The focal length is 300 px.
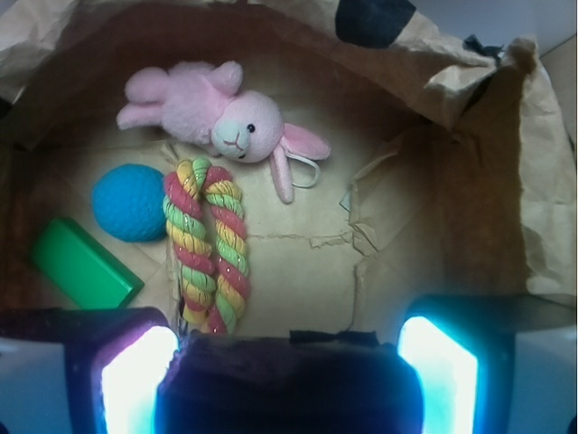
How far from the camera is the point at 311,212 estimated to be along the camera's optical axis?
18.1cm

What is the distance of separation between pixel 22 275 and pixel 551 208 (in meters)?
0.25

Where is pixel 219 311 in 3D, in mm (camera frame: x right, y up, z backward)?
(-31, -50, -164)

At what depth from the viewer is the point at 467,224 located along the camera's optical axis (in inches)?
6.45

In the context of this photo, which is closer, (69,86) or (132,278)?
(69,86)

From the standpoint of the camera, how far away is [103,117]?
17.4cm

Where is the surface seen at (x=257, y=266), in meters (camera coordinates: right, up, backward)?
(-0.010, -0.027, -0.181)

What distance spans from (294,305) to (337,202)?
6.7cm

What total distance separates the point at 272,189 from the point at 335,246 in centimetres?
5.1

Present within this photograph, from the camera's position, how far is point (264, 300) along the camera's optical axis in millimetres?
180

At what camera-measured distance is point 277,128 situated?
15.1 cm

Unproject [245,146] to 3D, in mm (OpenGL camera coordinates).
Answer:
(-14, 36, -142)

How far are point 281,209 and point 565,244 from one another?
5.27 inches

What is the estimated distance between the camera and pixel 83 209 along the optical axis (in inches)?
6.91

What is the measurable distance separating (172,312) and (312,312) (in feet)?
0.28

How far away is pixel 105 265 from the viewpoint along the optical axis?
164 mm

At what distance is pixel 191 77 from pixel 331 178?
95mm

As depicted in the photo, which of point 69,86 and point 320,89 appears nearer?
point 69,86

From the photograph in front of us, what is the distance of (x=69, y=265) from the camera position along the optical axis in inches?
6.44

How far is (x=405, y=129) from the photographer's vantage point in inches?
6.94
